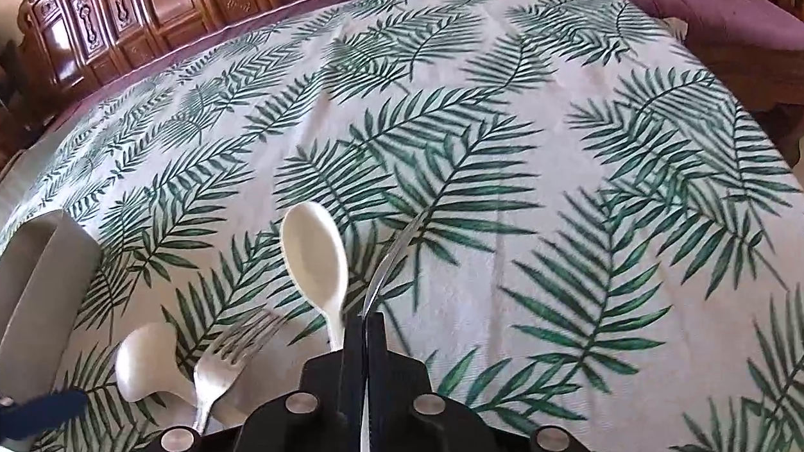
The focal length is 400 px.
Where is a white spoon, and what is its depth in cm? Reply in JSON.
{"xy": [310, 239], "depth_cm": 20.9}
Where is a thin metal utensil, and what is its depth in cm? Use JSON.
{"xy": [410, 231], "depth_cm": 21.1}
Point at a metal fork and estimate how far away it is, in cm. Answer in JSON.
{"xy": [246, 338], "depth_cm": 19.6}
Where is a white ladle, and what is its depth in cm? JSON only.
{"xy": [146, 358], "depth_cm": 17.9}
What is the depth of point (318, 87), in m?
0.345
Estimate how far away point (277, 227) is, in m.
0.244
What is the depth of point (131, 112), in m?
0.525
